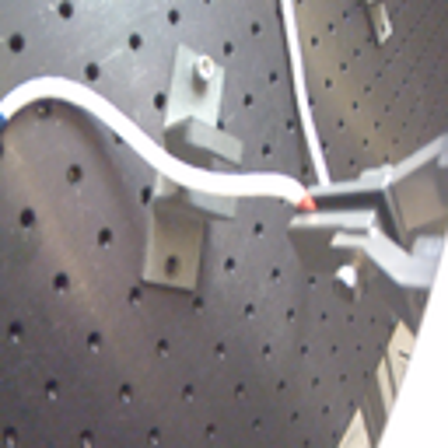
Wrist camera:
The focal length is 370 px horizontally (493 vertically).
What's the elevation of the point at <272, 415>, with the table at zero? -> Its height is 0.000 meters.
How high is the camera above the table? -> It's 0.149 meters up.
